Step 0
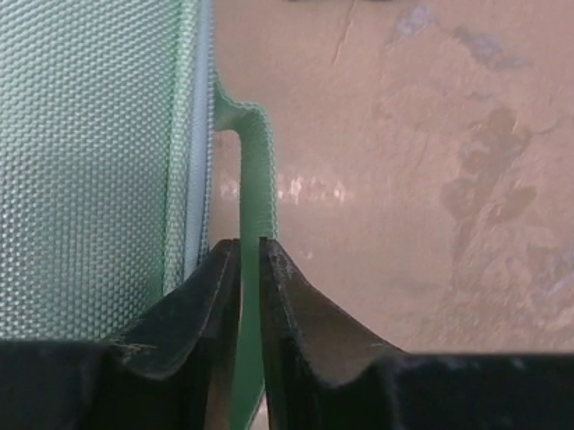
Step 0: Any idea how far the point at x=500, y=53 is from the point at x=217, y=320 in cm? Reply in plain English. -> The point at x=500, y=53 and the point at x=217, y=320 are 21.9 cm apart.
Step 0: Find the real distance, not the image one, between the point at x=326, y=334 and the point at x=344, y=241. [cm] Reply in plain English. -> The actual distance between the point at x=326, y=334 and the point at x=344, y=241 is close to 15.6 cm.
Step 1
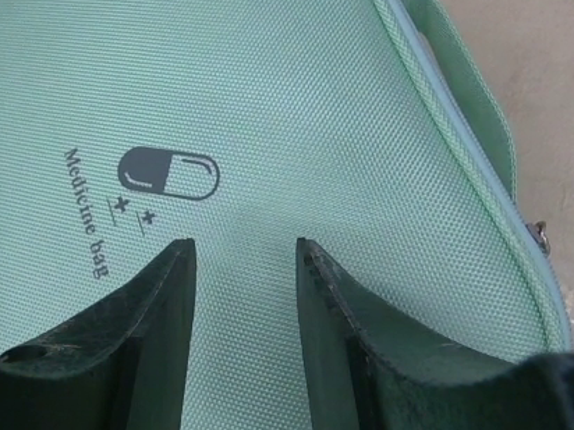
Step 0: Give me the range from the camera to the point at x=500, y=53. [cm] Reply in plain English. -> The point at x=500, y=53 is at a depth of 26.1 cm.
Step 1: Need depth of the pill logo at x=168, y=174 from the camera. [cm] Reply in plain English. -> The distance from the camera to the pill logo at x=168, y=174 is 19.5 cm.
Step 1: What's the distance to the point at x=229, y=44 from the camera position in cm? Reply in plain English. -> The point at x=229, y=44 appears at a camera distance of 20.0 cm.
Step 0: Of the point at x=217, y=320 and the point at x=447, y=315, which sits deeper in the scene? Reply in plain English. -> Checking the point at x=217, y=320 against the point at x=447, y=315, the farther from the camera turns out to be the point at x=447, y=315.
